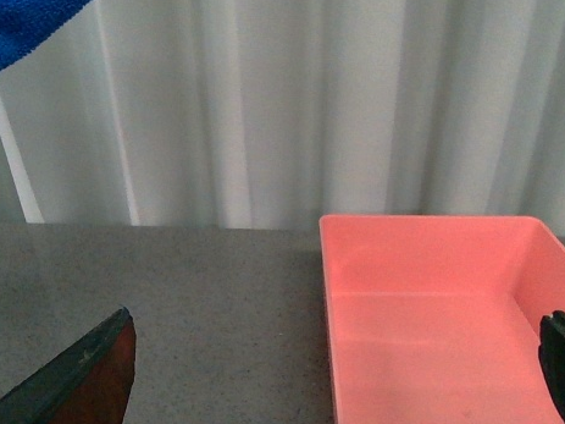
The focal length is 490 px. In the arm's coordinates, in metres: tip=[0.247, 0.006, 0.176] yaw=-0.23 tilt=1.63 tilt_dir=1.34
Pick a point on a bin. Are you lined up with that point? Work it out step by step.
Bin: pixel (447, 369)
Where the gripper would land, going straight down: below the picture
Offset right in the picture ≈ 0.140 m
Offset up in the picture ≈ 0.279 m
Picture right, in the arm's axes = (cos(yaw), sin(yaw)) = (cos(-0.23), sin(-0.23)) = (0.974, -0.228)
Picture up, in the arm's axes = (-sin(yaw), cos(yaw)) = (0.228, 0.974)
Move = offset right * picture right + offset up * picture up = 0.140 * (0.974, -0.228) + 0.279 * (0.228, 0.974) = (0.200, 0.240) m
Target = tip + move = (0.247, 0.006) + (0.200, 0.240) = (0.447, 0.246) m
Length of the move = sqrt(0.200^2 + 0.240^2) = 0.312 m
Lined up (within 0.02 m)? 0.312 >= 0.02, so no
